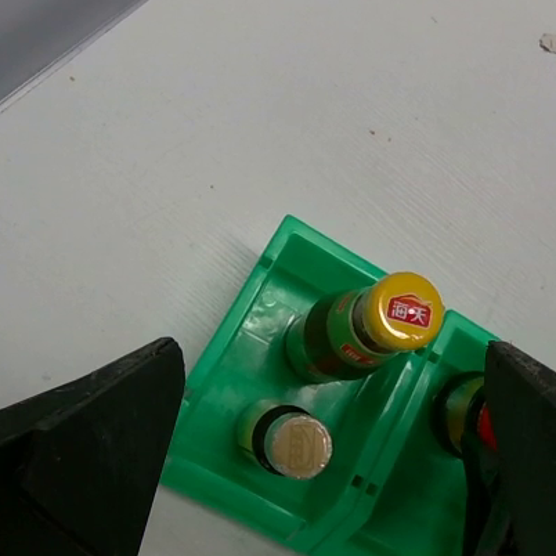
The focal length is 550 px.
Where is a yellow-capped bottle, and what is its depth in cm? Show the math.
Pixel: (353, 331)
Edge pixels: (351, 291), (377, 366)
Size in pixels = √((377 − 351)² + (366 − 291)²) = 79 px
Actual size ≈ 3.9 cm
Distance from the camera = focal length × actual size / size in pixels = 550 × 3.9 / 79 = 27.2 cm
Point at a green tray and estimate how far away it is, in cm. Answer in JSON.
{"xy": [403, 538], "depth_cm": 39.2}
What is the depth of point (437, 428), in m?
0.383
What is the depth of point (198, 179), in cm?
40.8
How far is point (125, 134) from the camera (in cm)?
40.1
